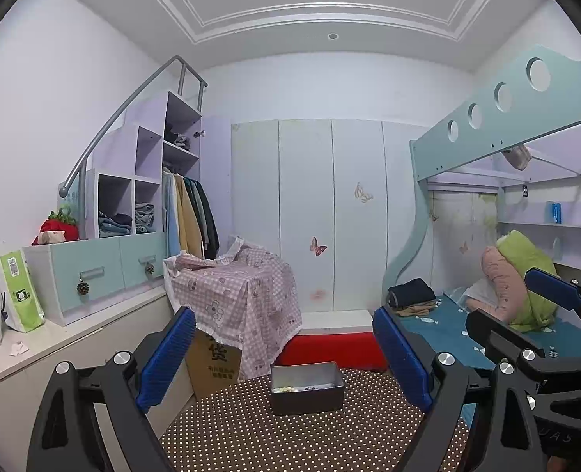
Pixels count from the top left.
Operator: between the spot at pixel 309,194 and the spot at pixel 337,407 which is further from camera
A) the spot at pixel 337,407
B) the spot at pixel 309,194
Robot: B) the spot at pixel 309,194
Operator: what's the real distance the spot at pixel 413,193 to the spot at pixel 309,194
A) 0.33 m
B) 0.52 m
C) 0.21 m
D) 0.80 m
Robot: D) 0.80 m
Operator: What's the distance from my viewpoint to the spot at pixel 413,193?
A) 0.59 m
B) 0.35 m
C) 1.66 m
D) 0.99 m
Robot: C) 1.66 m
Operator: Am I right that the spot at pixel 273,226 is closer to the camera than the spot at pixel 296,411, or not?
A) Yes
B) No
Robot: B) No
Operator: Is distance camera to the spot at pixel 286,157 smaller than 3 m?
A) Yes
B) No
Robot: A) Yes
